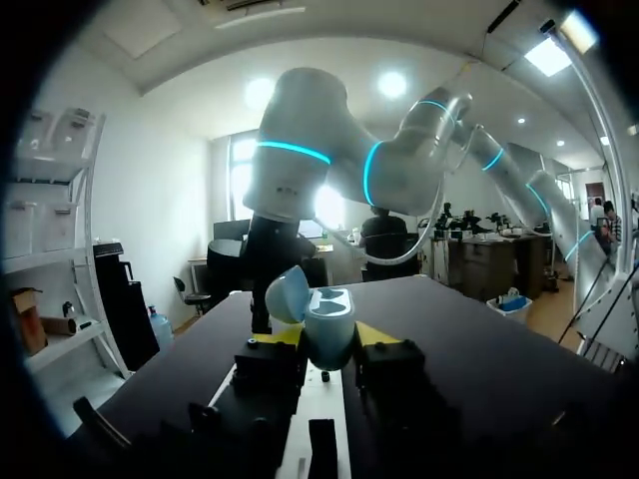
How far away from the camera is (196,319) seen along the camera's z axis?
6.413 feet

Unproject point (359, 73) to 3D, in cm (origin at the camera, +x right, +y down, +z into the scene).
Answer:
(31.9, -175.2, 161.2)

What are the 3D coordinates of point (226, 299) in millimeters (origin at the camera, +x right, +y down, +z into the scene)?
(-325, 177, 593)

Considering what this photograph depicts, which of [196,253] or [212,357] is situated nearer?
[212,357]

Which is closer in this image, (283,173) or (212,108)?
(283,173)

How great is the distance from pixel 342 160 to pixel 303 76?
4.63 inches

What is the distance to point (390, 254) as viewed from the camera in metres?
1.501

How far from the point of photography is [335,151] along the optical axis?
224 mm

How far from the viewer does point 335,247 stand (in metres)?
2.515

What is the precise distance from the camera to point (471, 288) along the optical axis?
1521 millimetres

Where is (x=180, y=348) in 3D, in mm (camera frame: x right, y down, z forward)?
(-281, 198, 287)

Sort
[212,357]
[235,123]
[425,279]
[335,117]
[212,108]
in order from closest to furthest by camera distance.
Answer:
[335,117]
[212,357]
[425,279]
[212,108]
[235,123]

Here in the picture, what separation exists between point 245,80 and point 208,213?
181.2 cm

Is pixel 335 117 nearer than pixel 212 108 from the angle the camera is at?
Yes

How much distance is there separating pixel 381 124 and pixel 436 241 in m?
1.886

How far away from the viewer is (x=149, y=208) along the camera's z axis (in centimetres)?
145.2

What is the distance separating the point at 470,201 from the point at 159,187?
154.95 inches

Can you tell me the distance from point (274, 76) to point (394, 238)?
1.966m

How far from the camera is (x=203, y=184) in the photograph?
7.968ft

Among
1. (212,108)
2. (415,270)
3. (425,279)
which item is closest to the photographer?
(425,279)

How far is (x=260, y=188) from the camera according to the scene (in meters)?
0.213

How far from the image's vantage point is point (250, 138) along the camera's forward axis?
264.5cm

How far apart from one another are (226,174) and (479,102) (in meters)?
3.660
